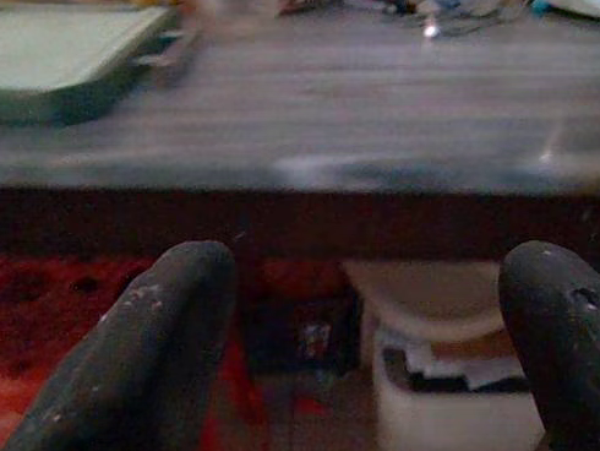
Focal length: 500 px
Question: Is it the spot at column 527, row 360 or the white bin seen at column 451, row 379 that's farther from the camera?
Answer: The white bin seen at column 451, row 379

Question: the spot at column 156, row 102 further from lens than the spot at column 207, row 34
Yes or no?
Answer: No

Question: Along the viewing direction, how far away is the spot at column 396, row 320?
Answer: Approx. 0.767 meters

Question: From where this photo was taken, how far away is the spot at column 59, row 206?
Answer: Approx. 0.281 meters

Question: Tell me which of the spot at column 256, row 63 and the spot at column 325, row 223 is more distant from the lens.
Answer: The spot at column 256, row 63

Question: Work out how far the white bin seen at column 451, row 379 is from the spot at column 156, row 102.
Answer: Approx. 0.604 meters

